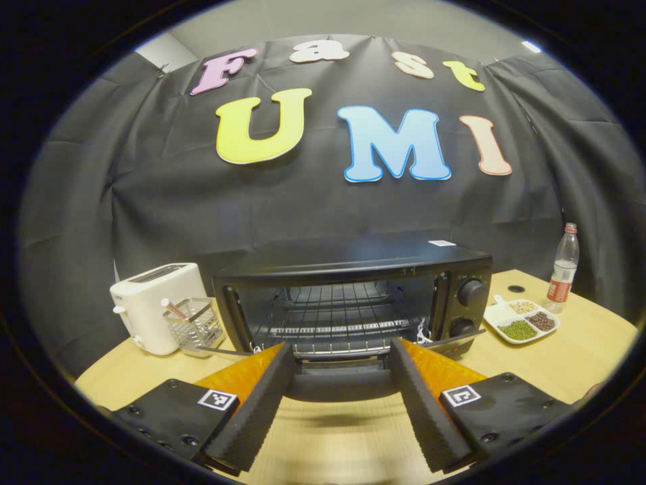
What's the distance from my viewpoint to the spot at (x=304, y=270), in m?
Roughly 0.229m from the viewpoint.
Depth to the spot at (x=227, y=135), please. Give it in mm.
583mm or so.
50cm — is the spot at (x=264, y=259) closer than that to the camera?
Yes
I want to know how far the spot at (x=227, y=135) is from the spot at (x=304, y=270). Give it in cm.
Straight line: 63.6cm.
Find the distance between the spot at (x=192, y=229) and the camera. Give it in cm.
The depth is 60.5cm.
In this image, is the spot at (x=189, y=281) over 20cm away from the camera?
Yes
